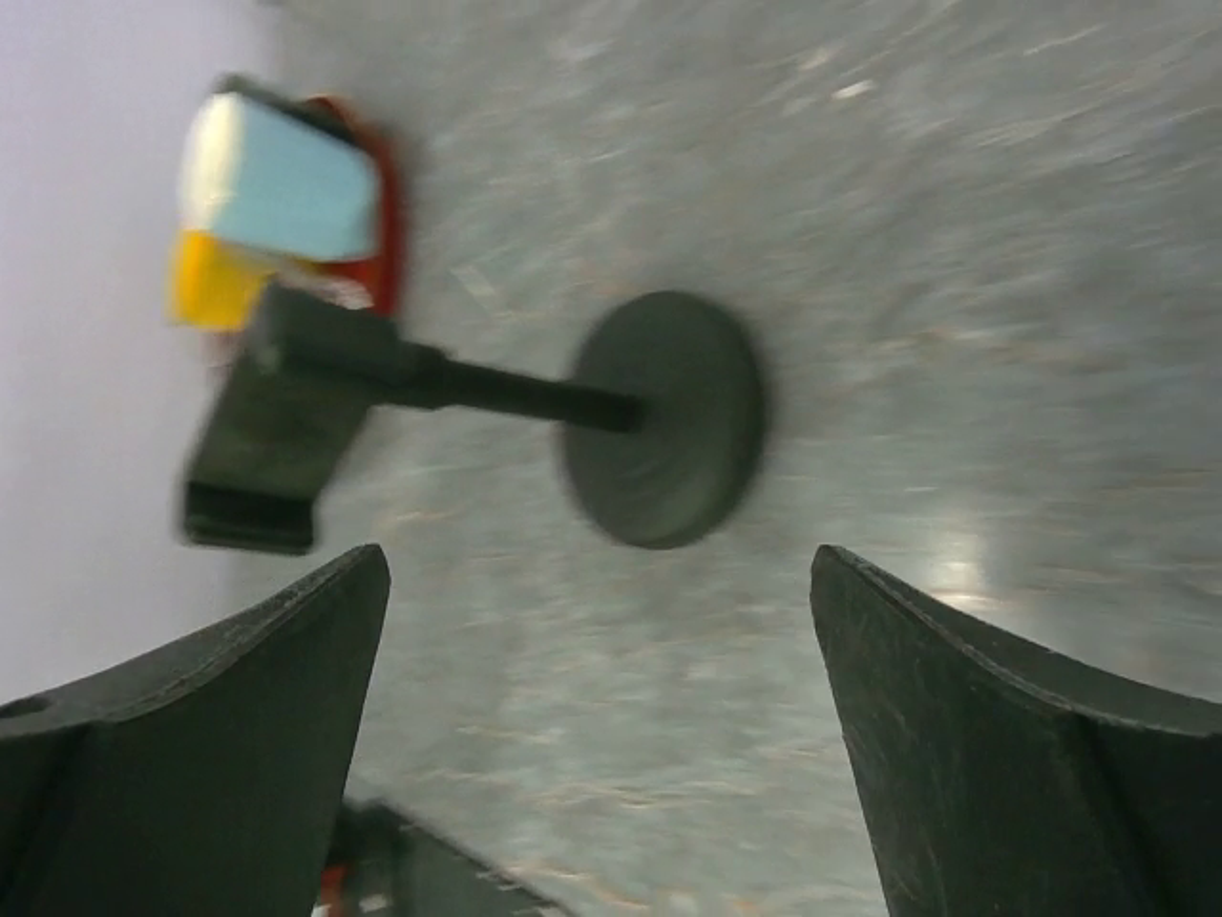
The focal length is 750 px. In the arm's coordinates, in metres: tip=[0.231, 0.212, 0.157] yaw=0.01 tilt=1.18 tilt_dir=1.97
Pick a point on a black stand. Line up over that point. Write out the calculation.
Black stand: at (659, 411)
Going straight down, the gripper lands at: (889, 569)
Error right in the picture ≈ -0.084 m
Error up in the picture ≈ 0.065 m
Picture right, in the arm's axes = (cos(yaw), sin(yaw)) = (cos(0.01), sin(0.01)) = (1.000, 0.010)
Picture up, in the arm's axes = (-sin(yaw), cos(yaw)) = (-0.010, 1.000)
Move = error right · picture right + error up · picture up = -0.084 · (1.000, 0.010) + 0.065 · (-0.010, 1.000) = (-0.085, 0.064) m
New position = tip + move = (0.231, 0.212) + (-0.085, 0.064) = (0.146, 0.276) m
Length of the move = √((-0.085)² + 0.064²) = 0.106 m
Lined up before moving (within 0.02 m)? 0.106 ≥ 0.02, so no
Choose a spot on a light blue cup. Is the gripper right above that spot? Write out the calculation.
Light blue cup: at (270, 182)
Going straight down, the gripper lands at: (889, 569)
Error right in the picture ≈ -0.320 m
Error up in the picture ≈ 0.231 m
Picture right, in the arm's axes = (cos(yaw), sin(yaw)) = (cos(0.01), sin(0.01)) = (1.000, 0.010)
Picture up, in the arm's axes = (-sin(yaw), cos(yaw)) = (-0.010, 1.000)
Move = error right · picture right + error up · picture up = -0.320 · (1.000, 0.010) + 0.231 · (-0.010, 1.000) = (-0.322, 0.228) m
New position = tip + move = (0.231, 0.212) + (-0.322, 0.228) = (-0.091, 0.440) m
Length of the move = √((-0.322)² + 0.228²) = 0.395 m
Lined up (within 0.02 m)? 0.395 ≥ 0.02, so no
